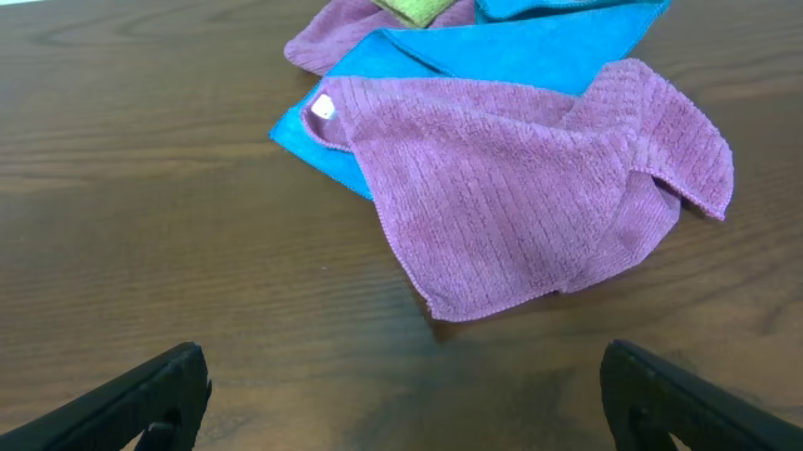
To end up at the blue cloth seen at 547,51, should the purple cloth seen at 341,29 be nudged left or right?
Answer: right
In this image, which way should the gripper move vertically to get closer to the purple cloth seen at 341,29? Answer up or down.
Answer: up
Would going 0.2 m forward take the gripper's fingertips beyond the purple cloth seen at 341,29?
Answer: No.
